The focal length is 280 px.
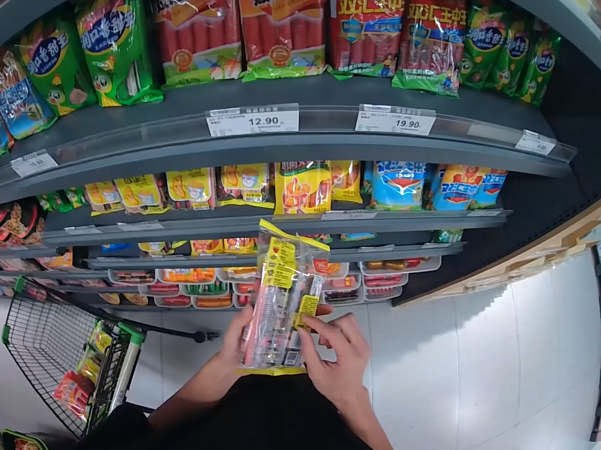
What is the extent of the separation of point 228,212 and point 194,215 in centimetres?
6.9

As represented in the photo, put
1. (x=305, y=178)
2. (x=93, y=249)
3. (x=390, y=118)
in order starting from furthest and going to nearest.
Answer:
1. (x=93, y=249)
2. (x=305, y=178)
3. (x=390, y=118)

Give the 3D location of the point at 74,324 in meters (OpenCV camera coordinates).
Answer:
(-1.045, 0.460, 0.937)

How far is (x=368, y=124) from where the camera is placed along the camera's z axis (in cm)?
30.7

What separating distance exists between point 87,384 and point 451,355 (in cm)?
183.8

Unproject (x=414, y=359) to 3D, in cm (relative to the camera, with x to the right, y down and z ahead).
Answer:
(67.3, 75.2, 137.9)

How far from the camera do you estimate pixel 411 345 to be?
1.43m

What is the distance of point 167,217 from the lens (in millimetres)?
512

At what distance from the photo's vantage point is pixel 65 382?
2.007 feet

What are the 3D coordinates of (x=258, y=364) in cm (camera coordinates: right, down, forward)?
(-5.3, 18.6, 33.9)

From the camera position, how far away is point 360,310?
1.54 metres

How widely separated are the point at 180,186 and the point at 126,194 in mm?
117

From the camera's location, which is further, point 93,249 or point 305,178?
point 93,249

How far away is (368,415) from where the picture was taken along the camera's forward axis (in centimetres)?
33.5

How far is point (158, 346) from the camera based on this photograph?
1334mm

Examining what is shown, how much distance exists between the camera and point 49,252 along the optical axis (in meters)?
0.56

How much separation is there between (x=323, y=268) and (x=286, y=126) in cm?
19.3

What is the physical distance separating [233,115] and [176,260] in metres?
0.54

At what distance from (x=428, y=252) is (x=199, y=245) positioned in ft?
2.10

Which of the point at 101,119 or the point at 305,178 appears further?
the point at 305,178

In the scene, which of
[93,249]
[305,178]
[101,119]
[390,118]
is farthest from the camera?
[93,249]

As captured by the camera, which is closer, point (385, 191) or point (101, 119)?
point (101, 119)

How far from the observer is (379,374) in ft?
4.42
